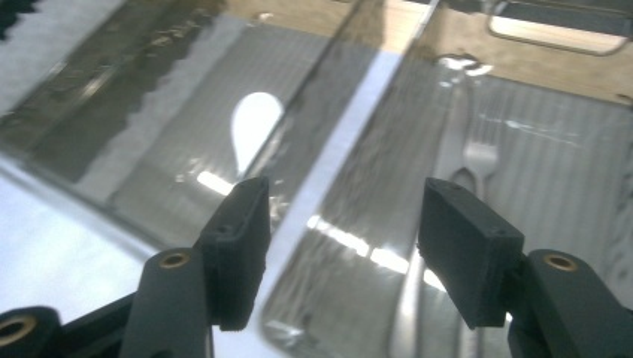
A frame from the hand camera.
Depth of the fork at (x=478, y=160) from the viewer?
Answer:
23.7 cm
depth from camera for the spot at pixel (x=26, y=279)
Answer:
25.7 cm
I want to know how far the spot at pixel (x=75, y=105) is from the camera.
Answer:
22.9 cm
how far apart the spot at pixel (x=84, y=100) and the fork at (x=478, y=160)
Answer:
28.9 cm
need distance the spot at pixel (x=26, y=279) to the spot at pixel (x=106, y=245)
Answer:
6.9 cm
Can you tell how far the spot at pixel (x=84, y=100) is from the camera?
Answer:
23.2 cm
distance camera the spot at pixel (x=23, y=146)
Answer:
24.6 cm
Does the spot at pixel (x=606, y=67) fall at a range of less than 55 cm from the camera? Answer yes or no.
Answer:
yes
